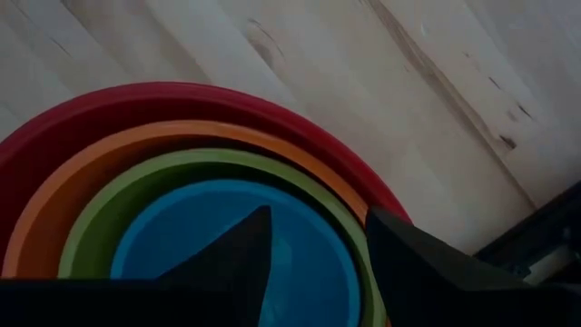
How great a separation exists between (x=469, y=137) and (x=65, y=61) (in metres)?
0.342

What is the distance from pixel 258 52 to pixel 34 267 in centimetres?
20.4

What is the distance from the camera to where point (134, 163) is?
169mm

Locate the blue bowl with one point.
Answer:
(201, 241)

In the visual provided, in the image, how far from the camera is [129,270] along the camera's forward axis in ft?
0.614

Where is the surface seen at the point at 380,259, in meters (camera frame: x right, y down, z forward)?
(0.029, 0.030, 0.094)

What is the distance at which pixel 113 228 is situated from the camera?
0.185 m

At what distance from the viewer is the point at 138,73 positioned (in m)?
0.246

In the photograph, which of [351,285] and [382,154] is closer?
[351,285]

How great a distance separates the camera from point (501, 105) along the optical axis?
9.03 inches

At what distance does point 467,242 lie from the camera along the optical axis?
0.251 m

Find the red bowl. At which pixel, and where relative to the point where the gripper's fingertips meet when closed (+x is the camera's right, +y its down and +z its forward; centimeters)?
(136, 98), offset (-8.4, -5.0, 3.0)

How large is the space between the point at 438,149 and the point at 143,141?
214 mm

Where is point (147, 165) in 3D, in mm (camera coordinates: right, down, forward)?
(-80, 0, 165)

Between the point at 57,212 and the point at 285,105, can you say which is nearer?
the point at 57,212

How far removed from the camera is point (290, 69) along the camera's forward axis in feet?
0.776

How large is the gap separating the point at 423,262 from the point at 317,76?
0.192 meters

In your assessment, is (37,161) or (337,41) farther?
(337,41)

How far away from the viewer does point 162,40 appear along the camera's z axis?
9.45 inches
